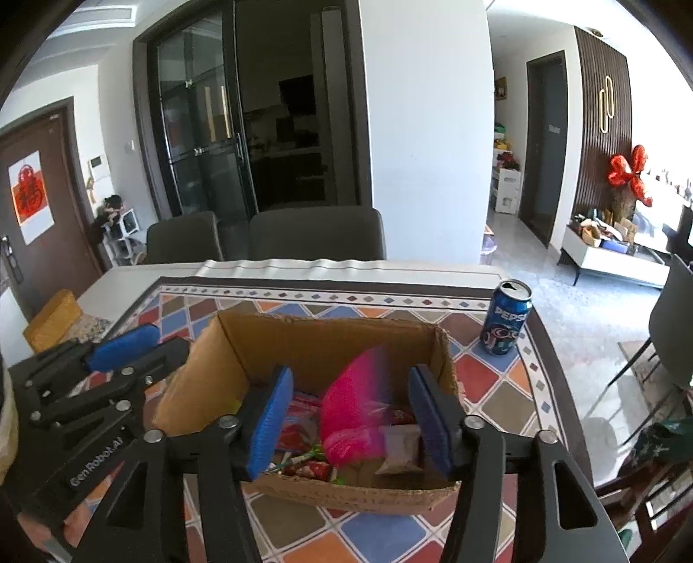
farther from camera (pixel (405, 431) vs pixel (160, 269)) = pixel (160, 269)
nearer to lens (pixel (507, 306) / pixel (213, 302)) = pixel (507, 306)
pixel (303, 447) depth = 262 mm
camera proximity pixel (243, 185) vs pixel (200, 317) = pixel (200, 317)
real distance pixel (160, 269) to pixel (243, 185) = 905 mm
